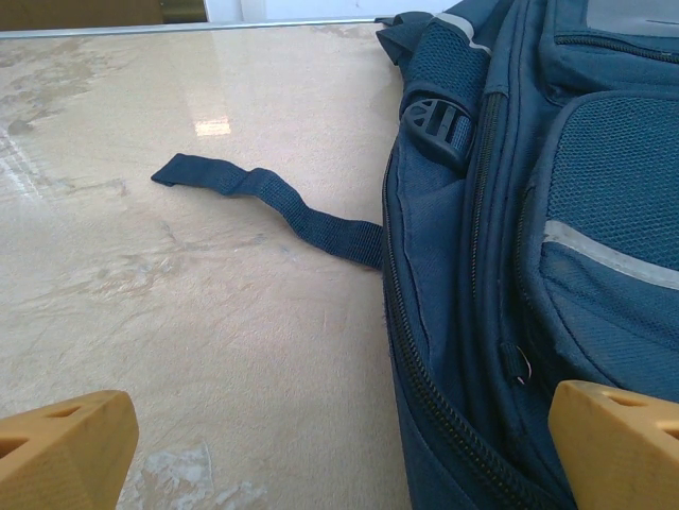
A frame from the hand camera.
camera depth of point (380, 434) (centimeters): 15.3
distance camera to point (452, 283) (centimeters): 14.8
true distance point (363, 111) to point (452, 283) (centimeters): 17.4
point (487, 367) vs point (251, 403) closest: point (487, 367)
